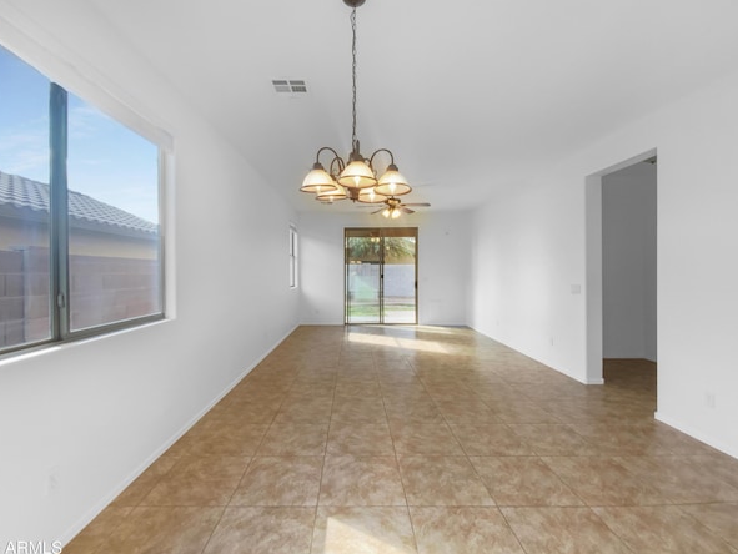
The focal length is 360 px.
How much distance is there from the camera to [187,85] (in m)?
2.83

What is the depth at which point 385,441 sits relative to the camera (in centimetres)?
294

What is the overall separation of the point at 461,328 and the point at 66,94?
813 cm

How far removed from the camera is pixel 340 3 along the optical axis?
1.99 m

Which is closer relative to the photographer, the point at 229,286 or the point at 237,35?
the point at 237,35

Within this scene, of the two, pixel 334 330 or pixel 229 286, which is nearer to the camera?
pixel 229 286

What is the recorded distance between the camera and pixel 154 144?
2673 millimetres

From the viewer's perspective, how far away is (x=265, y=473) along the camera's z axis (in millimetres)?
2446

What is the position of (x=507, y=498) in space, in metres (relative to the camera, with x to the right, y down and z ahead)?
(0.84, 1.35, 2.21)

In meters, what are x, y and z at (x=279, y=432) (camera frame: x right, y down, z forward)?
(-0.78, 1.34, 3.07)

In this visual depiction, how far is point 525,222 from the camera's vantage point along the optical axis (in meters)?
6.08

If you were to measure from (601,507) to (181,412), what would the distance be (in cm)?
308

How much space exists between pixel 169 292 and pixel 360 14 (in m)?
2.43

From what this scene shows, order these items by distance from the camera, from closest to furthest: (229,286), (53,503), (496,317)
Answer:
(53,503), (229,286), (496,317)

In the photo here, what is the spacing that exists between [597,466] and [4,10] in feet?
13.7

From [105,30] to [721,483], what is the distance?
481 centimetres

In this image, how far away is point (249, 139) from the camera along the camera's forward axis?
3983 millimetres

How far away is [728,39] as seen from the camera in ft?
7.84

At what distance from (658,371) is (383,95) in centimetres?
361

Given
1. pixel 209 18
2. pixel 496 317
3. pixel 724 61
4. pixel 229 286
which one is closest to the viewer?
pixel 209 18

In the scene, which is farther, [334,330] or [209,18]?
[334,330]

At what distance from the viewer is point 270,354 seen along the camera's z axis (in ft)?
19.3

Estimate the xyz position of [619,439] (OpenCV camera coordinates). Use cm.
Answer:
(206, 134, 300)
